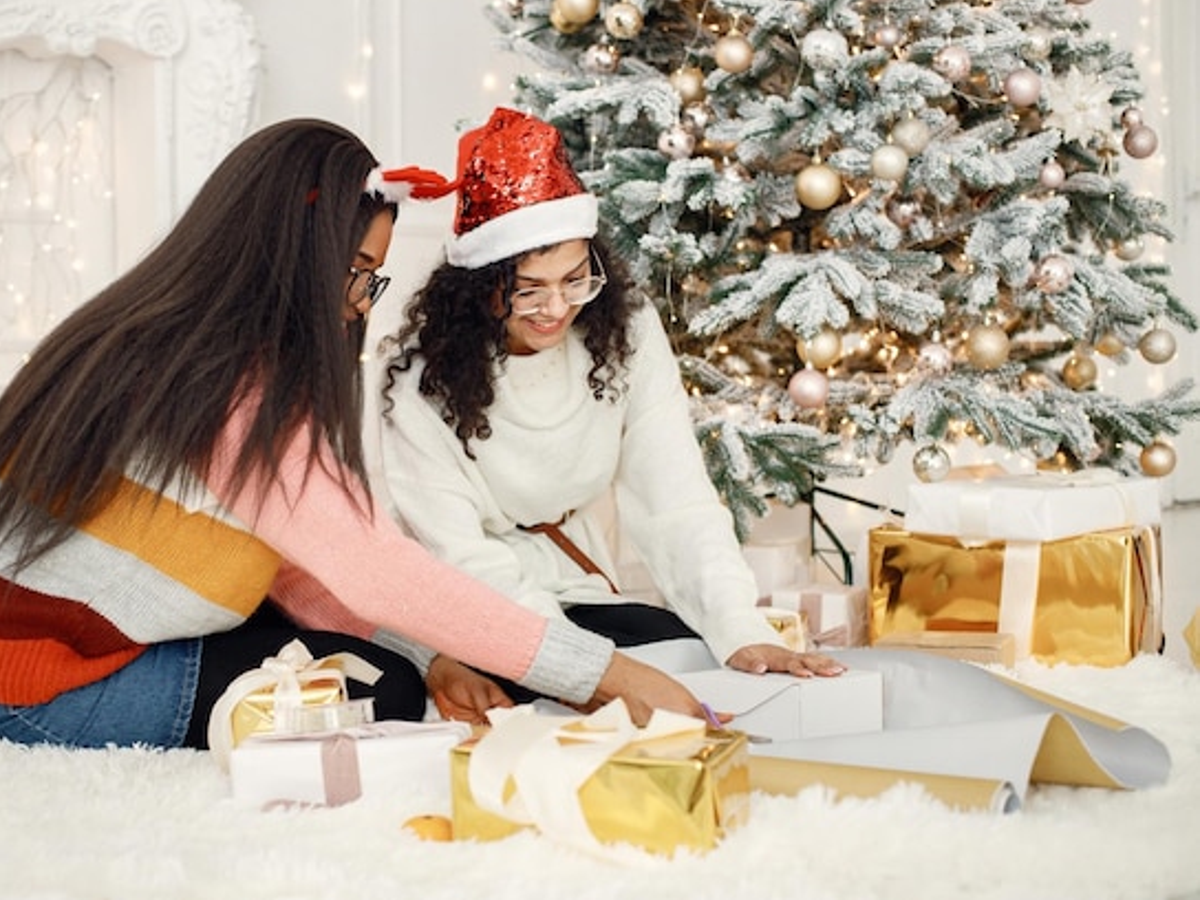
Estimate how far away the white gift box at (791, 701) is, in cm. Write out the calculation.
Edges: (675, 676), (883, 679)
Physical span ≈ 22.8 cm
Apparent span = sqrt((883 - 675)^2 + (679 - 676)^2) = 208 px
Focal length ≈ 1620 px
Distance = focal length * physical span / apparent span = 1620 * 22.8 / 208 = 177.6 cm
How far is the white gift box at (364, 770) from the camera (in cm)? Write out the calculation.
Edges: (230, 755), (467, 738)
Physical span ≈ 23.9 cm
Apparent span = sqrt((467 - 230)^2 + (755 - 738)^2) = 238 px
Distance = focal length * physical span / apparent span = 1620 * 23.9 / 238 = 162.7 cm
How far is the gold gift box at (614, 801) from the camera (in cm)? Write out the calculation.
Edges: (451, 801), (749, 792)
Physical span ≈ 25.5 cm
Apparent span = sqrt((749 - 451)^2 + (801 - 792)^2) = 298 px
Distance = focal length * physical span / apparent span = 1620 * 25.5 / 298 = 138.6 cm
